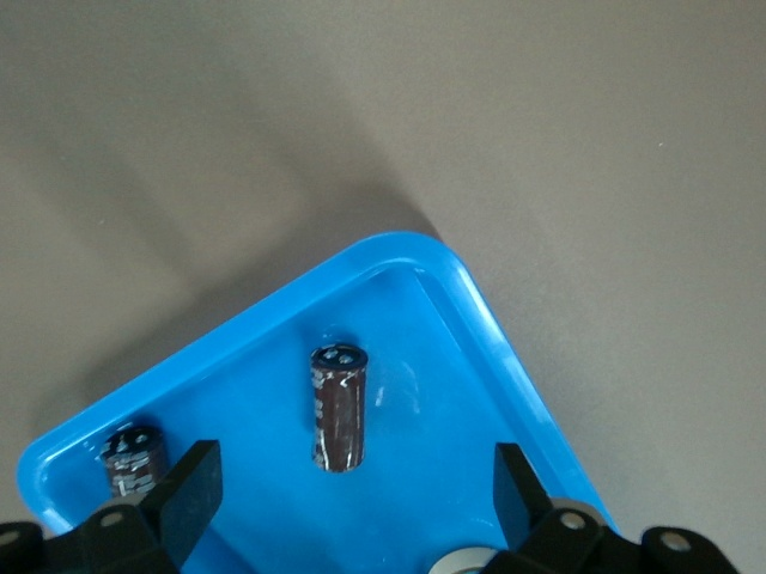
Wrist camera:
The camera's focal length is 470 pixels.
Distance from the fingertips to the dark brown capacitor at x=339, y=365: 3 in.
